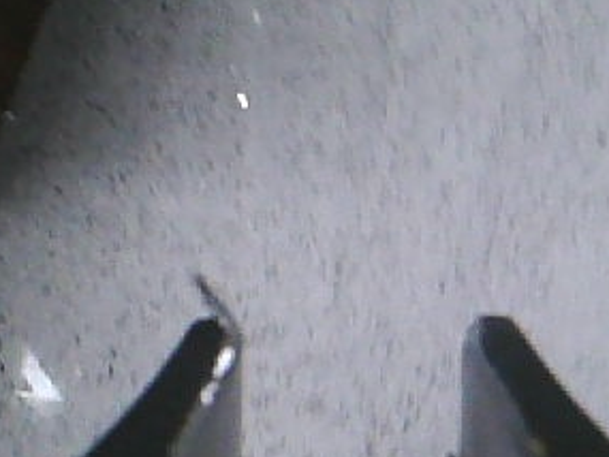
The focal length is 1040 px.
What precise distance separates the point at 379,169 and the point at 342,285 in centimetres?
4.4

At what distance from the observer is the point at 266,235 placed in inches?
13.80

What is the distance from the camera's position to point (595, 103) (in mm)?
375

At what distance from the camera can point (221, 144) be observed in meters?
0.364

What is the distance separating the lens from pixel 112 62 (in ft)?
1.235

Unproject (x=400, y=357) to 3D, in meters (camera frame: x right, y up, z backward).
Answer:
(0.030, -0.040, -0.335)

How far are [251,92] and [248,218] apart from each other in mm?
50

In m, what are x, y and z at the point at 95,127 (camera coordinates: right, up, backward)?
(-0.072, 0.035, -0.366)

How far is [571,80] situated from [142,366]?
0.183m

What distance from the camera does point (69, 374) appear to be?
330mm

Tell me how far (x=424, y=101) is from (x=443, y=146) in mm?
19

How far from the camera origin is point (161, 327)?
1.106ft

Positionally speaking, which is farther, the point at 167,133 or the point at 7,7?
the point at 167,133

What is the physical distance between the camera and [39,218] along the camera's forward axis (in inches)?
13.81

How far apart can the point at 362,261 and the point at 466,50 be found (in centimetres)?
9.4

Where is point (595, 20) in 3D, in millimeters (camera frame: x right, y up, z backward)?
(111, 79, -390)

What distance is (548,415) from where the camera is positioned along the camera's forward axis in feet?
0.306

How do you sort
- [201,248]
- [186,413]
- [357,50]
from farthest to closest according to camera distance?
[357,50], [201,248], [186,413]

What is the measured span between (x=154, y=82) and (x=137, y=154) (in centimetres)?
3.0

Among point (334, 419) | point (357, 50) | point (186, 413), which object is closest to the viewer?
point (186, 413)

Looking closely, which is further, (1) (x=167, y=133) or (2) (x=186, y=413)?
(1) (x=167, y=133)

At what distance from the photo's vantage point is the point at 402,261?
348 millimetres

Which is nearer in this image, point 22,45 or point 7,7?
point 7,7
